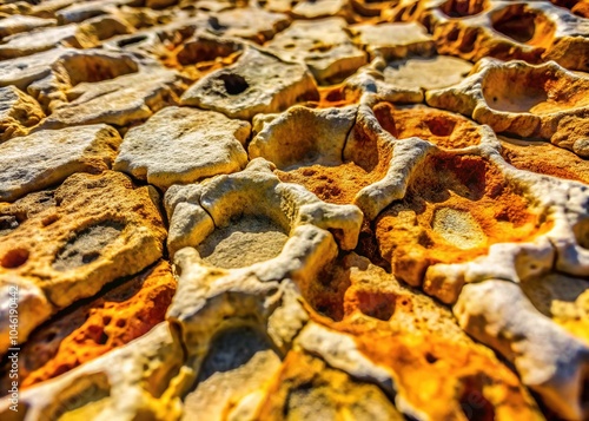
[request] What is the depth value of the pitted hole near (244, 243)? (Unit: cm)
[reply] About 30.6 cm.
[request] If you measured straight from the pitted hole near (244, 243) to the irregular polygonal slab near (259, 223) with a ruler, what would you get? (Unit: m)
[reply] About 0.020 m.
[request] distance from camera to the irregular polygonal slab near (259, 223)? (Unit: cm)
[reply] About 32.0 cm.
